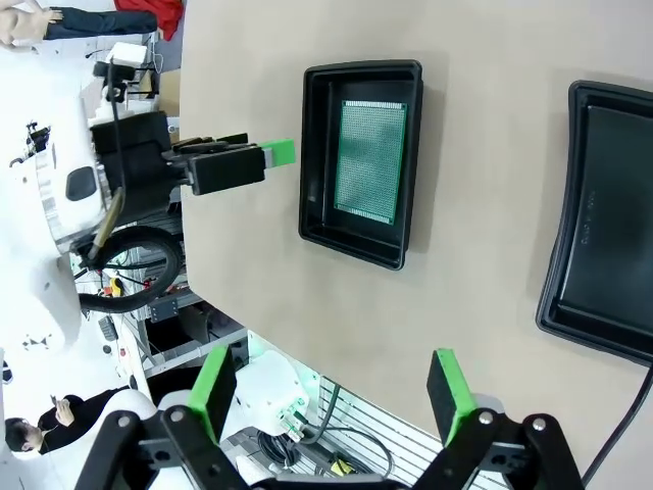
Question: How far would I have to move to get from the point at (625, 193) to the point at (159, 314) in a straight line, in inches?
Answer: About 72.0 inches, straight-line.

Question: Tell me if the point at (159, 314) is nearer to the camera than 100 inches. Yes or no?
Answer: yes

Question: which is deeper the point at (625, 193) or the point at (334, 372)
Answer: The farther one is the point at (334, 372).

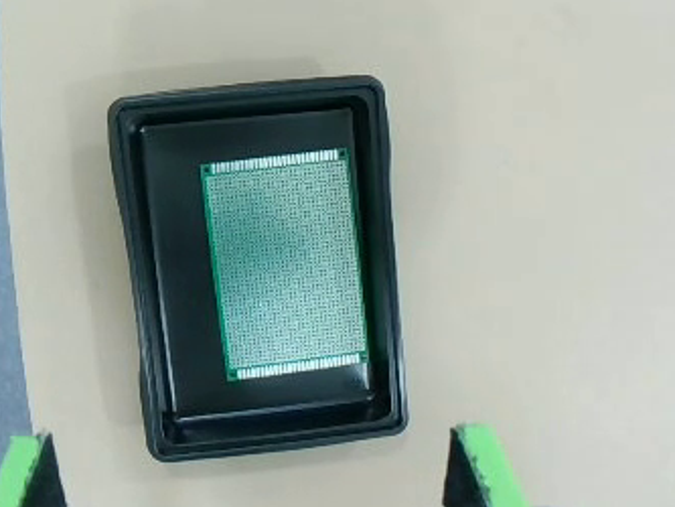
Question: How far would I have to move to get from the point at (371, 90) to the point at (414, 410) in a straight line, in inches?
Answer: About 7.3 inches, straight-line.

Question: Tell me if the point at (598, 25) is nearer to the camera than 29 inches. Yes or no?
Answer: yes

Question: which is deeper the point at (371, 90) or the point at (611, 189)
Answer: The farther one is the point at (611, 189).

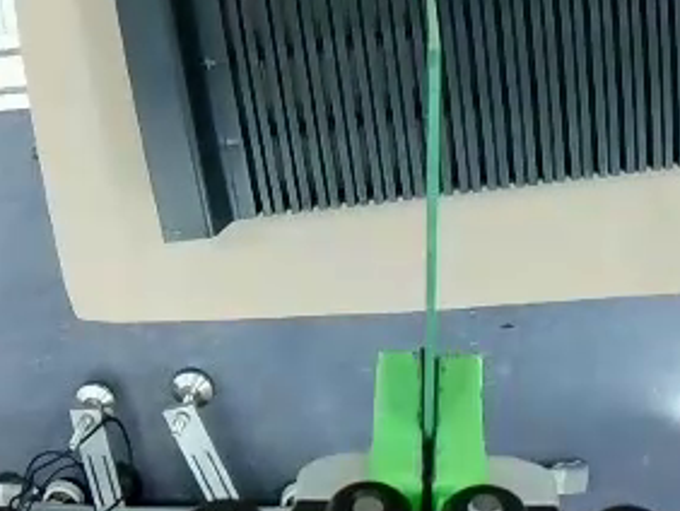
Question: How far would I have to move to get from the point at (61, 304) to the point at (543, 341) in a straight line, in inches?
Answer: About 35.4 inches, straight-line.

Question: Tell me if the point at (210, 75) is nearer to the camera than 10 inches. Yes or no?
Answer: no

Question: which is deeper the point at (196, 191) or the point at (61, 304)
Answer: The farther one is the point at (61, 304).

